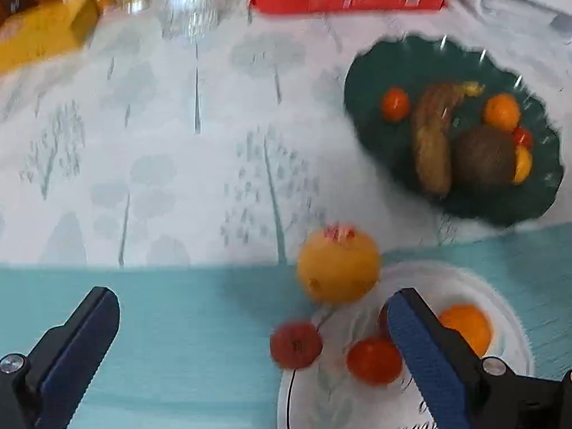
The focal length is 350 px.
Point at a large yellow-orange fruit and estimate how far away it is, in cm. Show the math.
Pixel: (337, 268)
Edge pixels: (296, 265), (381, 265)
Span in the image = 381 - 296 = 85 px
Actual span ≈ 5.3 cm
Distance = focal length × actual span / span in the image = 350 × 5.3 / 85 = 21.8 cm
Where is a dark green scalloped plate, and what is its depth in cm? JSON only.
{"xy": [506, 202], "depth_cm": 24.5}
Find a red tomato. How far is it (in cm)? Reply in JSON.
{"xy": [374, 359], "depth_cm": 19.0}
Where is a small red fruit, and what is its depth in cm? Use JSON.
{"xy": [295, 345], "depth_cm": 20.0}
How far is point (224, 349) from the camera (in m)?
0.227
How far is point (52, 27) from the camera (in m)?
0.400
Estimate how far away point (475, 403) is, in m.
0.057
